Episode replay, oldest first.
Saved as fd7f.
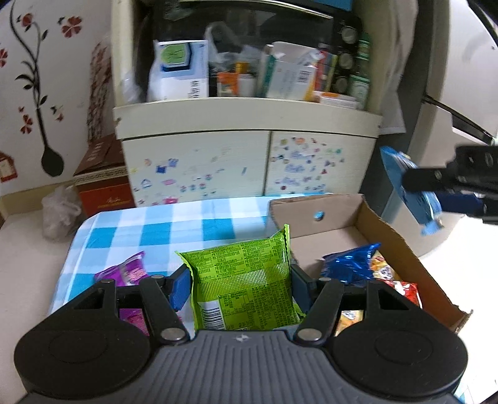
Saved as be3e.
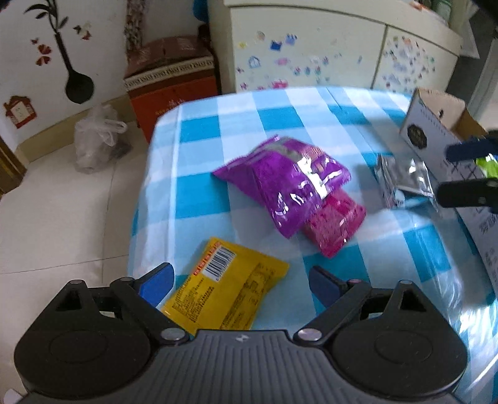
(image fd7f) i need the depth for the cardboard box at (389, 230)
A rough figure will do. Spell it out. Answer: thirty-two centimetres
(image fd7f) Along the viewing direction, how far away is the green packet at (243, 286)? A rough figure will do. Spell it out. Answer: thirteen centimetres
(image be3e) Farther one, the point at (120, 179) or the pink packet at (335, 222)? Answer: the point at (120, 179)
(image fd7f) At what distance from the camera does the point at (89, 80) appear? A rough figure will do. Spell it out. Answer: fifty-eight centimetres
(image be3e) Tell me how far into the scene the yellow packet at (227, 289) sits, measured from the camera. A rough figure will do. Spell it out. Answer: sixteen centimetres
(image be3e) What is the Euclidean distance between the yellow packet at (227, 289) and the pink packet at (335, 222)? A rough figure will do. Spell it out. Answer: ten centimetres
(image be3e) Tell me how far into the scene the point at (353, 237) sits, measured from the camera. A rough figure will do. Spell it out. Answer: nineteen centimetres
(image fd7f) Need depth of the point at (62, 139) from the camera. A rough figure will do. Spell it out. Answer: sixty-eight centimetres
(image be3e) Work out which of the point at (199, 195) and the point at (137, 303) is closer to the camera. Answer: the point at (137, 303)
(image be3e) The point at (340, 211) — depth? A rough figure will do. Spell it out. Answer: nineteen centimetres
